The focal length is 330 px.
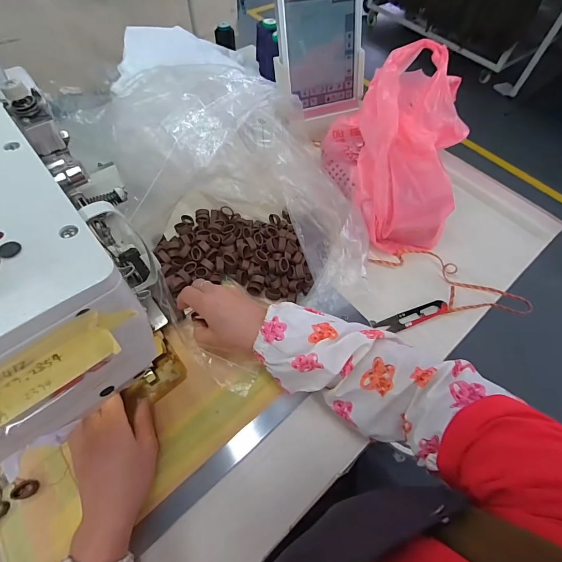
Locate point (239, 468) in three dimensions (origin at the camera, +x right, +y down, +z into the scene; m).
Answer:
(-0.044, 0.196, 0.365)

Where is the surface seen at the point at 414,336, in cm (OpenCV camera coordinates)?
(17.5, 7.1, 44.0)

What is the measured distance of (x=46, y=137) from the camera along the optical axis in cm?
33.5

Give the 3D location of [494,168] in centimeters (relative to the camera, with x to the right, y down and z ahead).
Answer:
(120.3, -63.7, 183.9)

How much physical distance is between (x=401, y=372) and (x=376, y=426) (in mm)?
59

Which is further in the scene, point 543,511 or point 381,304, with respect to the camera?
point 381,304

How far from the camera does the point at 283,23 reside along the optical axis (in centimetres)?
49.8

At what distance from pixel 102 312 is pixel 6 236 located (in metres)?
0.07

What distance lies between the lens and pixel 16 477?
1.120 feet

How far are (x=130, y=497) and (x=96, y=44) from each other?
0.91 metres

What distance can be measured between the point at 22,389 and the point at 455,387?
31.6 centimetres

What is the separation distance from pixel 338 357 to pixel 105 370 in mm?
204

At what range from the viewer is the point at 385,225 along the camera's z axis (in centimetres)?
47.0

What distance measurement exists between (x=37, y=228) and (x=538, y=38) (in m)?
2.82

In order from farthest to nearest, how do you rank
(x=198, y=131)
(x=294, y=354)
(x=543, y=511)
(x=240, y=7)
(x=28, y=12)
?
(x=240, y=7)
(x=28, y=12)
(x=198, y=131)
(x=294, y=354)
(x=543, y=511)

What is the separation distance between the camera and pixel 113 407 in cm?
33.8

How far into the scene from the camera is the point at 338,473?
14.33 inches

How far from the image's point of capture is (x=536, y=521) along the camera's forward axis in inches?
7.33

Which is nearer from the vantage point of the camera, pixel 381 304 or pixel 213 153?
pixel 213 153

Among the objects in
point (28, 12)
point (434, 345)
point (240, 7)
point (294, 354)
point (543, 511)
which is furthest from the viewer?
point (240, 7)

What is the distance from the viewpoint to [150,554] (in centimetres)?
32.5

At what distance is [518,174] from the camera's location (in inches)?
73.34

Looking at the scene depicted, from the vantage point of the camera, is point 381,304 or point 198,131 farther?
point 381,304
